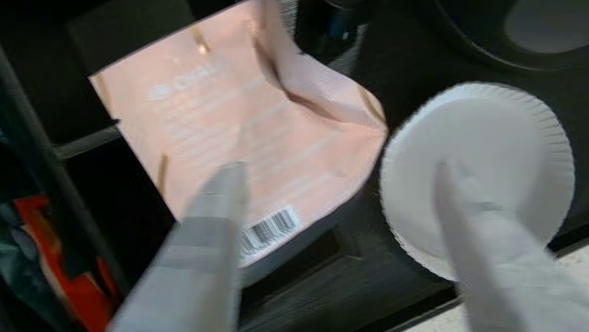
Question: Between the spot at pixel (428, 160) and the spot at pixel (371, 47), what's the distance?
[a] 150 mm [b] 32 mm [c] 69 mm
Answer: [c]

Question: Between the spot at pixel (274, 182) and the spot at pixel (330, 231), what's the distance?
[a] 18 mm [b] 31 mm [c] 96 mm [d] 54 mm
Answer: [b]

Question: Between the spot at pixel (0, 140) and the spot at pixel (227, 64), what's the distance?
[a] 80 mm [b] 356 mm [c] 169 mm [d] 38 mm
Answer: [a]

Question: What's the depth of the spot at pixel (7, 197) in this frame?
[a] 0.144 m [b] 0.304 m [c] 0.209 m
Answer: [a]

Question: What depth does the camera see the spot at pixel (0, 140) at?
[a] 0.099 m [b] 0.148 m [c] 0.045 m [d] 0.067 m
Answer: [b]

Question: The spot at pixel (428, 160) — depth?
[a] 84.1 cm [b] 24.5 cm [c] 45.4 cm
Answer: [b]

